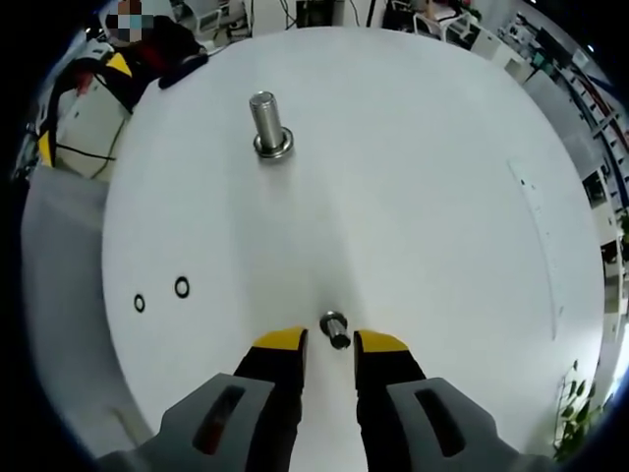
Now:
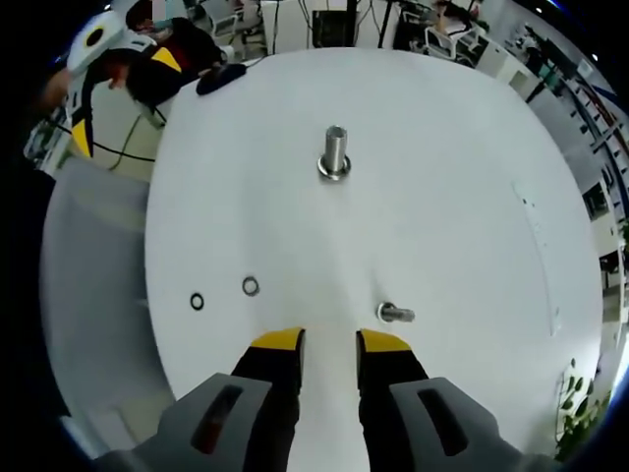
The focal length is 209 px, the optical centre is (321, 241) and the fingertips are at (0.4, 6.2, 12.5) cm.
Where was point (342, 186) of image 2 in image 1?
[287, 167]
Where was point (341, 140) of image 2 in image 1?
[268, 106]
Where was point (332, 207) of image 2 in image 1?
[276, 192]
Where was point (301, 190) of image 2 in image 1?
[249, 175]
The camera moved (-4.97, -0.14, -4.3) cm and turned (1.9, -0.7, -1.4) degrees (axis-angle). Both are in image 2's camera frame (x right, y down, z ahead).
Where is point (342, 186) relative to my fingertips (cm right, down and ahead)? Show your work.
Same point in image 1: (287, 167)
Lens distortion: small
Without the rotation = (287, 167) rotated by (-1.9, 0.7, 1.4) degrees = (292, 174)
Shift in x = 292 - 342 = -50 px
Pixels from centre = 292 - 321 = -29 px
Depth = (focal length · move right - pixels from centre · move ahead) / shift = (209 · (-4.97) - (-29) · (-4.3)) / (-50) = (-1038.73 - 124.7) / (-50) = -1163.43 / (-50) = 23.3 cm
Right of the camera ≈ 2.4 cm
Down from the camera ≈ -6.3 cm
Offset = (right, down, depth) - fingertips = (2.4, -6.3, 23.3) - (0.4, 6.2, 12.5) = (2.0, -12.5, 10.8) cm
Between the fingers? no
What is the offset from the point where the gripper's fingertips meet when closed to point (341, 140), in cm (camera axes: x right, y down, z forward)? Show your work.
Same point in image 1: (268, 106)
Lens distortion: too large to triangulate
Depth ≈ 16.5 cm
Right of the camera ≈ 1.8 cm
Down from the camera ≈ -8.7 cm
Offset = (right, down, depth) - fingertips = (1.8, -8.7, 16.5) - (0.4, 6.2, 12.5) = (1.4, -14.9, 4.0) cm
Between the fingers? no
